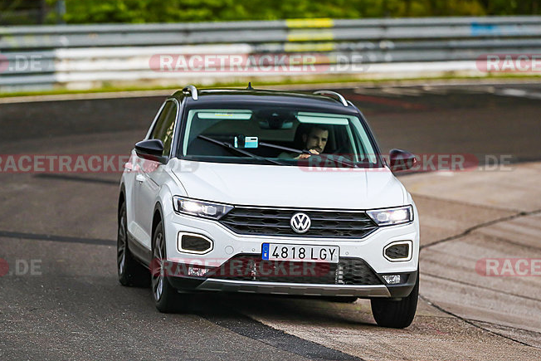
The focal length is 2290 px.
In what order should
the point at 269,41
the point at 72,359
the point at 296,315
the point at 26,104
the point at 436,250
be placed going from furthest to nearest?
the point at 269,41 → the point at 26,104 → the point at 436,250 → the point at 296,315 → the point at 72,359

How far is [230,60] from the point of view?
51.2m

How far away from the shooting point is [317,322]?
17.8 meters

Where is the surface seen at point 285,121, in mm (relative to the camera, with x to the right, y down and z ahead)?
(121, -492, 19111)

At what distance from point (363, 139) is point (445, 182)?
13987 millimetres

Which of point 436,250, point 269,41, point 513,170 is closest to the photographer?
point 436,250

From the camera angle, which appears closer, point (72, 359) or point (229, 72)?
point (72, 359)

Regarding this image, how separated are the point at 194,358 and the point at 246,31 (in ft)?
126

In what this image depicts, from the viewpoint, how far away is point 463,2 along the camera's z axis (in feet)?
259

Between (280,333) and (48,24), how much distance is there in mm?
37432

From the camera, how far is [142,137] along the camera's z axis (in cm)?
3733

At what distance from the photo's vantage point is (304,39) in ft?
177

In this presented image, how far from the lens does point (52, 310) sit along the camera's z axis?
17394mm

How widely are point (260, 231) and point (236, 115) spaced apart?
2.86 m

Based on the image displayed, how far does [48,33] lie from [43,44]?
0.36 metres

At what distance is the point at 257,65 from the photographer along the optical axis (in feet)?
171

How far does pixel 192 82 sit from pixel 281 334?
115 ft

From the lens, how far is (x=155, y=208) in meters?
17.7

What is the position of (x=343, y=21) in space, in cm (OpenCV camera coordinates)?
(176, -379, 5474)

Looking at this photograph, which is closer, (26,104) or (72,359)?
(72,359)

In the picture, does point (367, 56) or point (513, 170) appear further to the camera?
point (367, 56)

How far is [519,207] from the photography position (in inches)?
1199

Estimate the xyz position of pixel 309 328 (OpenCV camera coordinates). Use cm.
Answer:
(29, 110, 1699)
